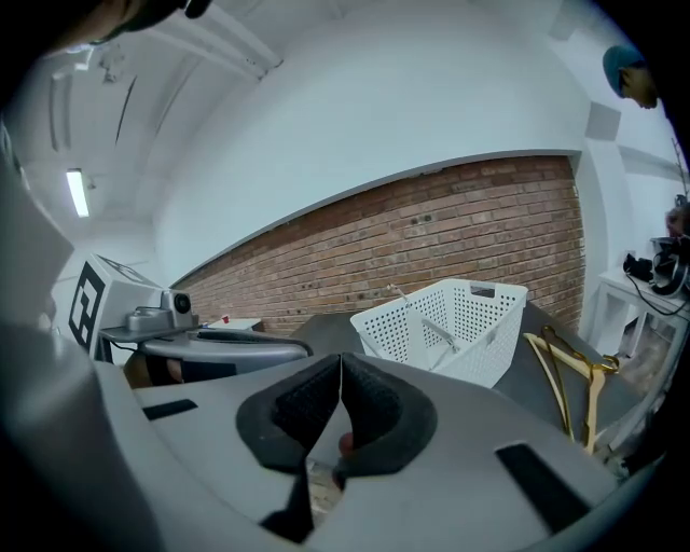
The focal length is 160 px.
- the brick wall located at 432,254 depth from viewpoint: 79.6 cm
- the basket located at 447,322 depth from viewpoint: 47.5 cm
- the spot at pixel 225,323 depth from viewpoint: 144.0 cm
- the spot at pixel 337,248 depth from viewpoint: 98.5 cm
